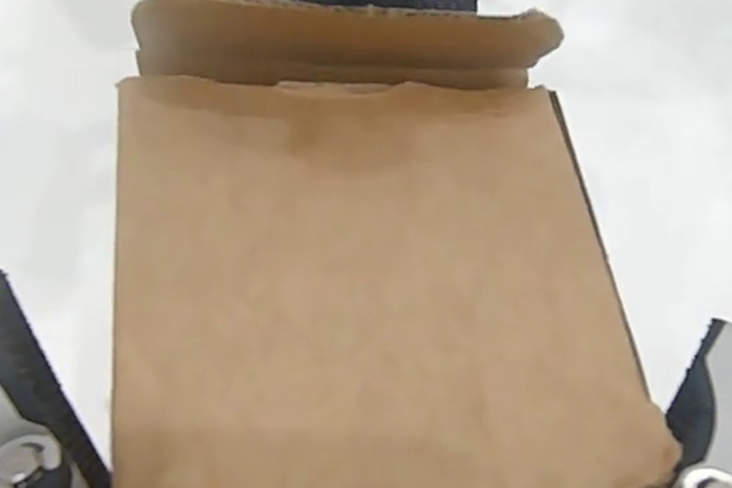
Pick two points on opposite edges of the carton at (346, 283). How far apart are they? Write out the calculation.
Physical span: about 7.8 cm
Edges: (114, 289), (613, 277)
Apparent span = sqrt((613 - 114)^2 + (289 - 277)^2) = 499 px
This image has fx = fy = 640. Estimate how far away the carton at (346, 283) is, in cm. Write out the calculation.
Depth = focal length * physical span / apparent span = 640 * 7.8 / 499 = 10.0 cm
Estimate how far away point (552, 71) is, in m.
0.247
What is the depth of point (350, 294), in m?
0.096
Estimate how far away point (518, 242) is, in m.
0.106
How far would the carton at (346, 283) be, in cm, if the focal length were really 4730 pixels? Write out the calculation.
Depth = focal length * physical span / apparent span = 4730 * 7.8 / 499 = 73.9 cm
